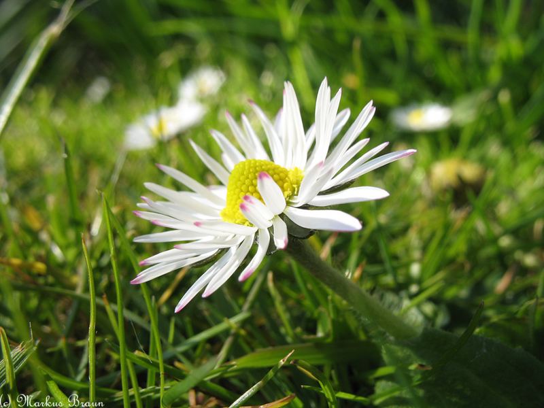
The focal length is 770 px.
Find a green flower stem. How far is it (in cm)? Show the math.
Location: (349, 291)
Edge pixels: (289, 243), (410, 337)
Apparent span = sqrt((410 - 289)^2 + (337 - 243)^2) = 153 px
Real span ≈ 1.2 cm
Depth = focal length * real span / apparent span = 770 * 1.2 / 153 = 6.0 cm
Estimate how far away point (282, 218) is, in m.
0.059
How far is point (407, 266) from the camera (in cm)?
8.3
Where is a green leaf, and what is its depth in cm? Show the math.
Location: (313, 353)
Edge pixels: (236, 359), (377, 351)
Apparent span = sqrt((377 - 236)^2 + (359 - 351)^2) = 141 px
Real span ≈ 1.2 cm
Depth = focal length * real span / apparent span = 770 * 1.2 / 141 = 6.6 cm
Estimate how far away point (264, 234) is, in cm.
5.8
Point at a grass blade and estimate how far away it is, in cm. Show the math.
Location: (146, 298)
Edge pixels: (108, 208), (161, 398)
Apparent span = sqrt((161 - 108)^2 + (398 - 208)^2) = 197 px
Real span ≈ 1.7 cm
Depth = focal length * real span / apparent span = 770 * 1.7 / 197 = 6.6 cm
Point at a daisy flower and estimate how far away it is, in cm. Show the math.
Location: (262, 191)
Edge pixels: (133, 281), (374, 111)
Apparent span = sqrt((374 - 133)^2 + (281 - 111)^2) = 295 px
Real span ≈ 2.3 cm
Depth = focal length * real span / apparent span = 770 * 2.3 / 295 = 6.0 cm
